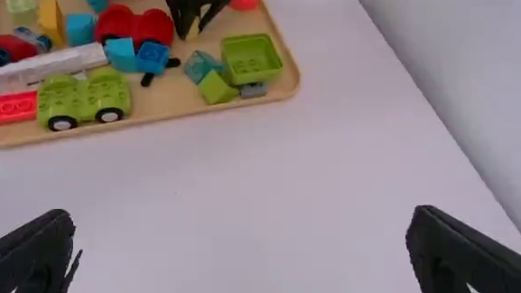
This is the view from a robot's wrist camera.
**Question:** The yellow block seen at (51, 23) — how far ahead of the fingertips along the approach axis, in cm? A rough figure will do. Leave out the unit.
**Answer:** 36

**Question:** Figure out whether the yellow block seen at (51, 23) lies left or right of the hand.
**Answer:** left

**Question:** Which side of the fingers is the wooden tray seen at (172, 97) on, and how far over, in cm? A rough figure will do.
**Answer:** 8 left

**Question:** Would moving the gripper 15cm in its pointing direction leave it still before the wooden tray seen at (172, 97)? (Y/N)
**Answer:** Y

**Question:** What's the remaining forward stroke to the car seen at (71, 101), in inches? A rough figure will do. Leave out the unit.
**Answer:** 11

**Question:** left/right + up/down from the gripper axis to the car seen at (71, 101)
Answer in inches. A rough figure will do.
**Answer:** 7 left, 4 down

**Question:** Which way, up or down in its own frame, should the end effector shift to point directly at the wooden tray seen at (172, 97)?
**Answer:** down

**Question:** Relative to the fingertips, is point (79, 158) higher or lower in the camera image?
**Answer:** higher

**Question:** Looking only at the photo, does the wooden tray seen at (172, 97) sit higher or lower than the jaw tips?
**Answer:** higher

